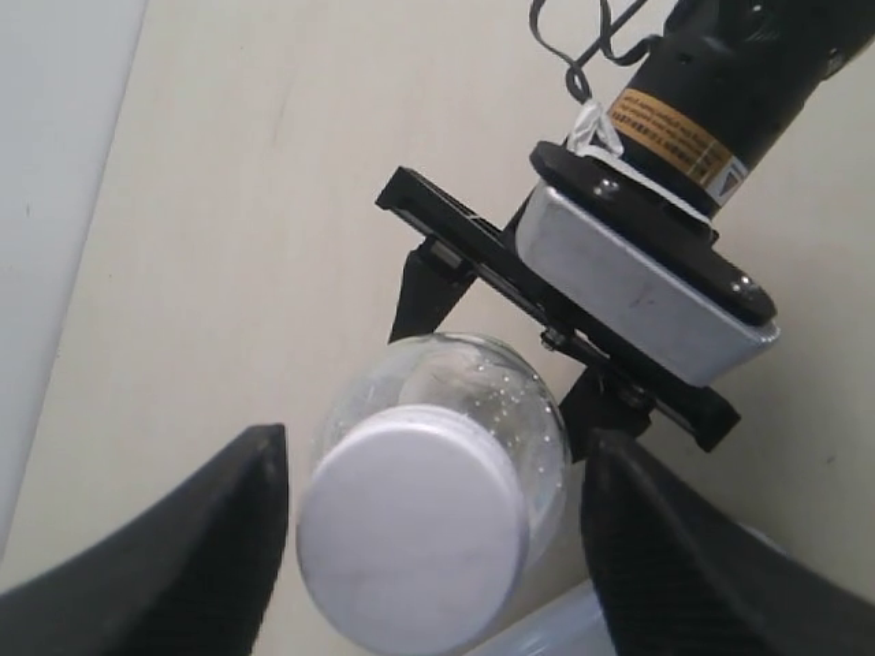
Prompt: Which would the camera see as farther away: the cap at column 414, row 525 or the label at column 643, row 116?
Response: The label

